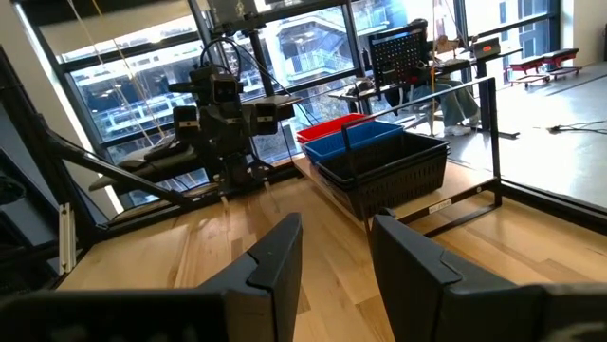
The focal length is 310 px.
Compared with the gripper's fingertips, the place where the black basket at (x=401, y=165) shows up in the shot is higher.
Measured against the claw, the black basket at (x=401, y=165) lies right.
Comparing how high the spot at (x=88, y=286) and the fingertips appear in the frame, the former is lower.
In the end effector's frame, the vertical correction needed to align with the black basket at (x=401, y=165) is 72 mm down.
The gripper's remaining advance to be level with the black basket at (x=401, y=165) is 264 mm.
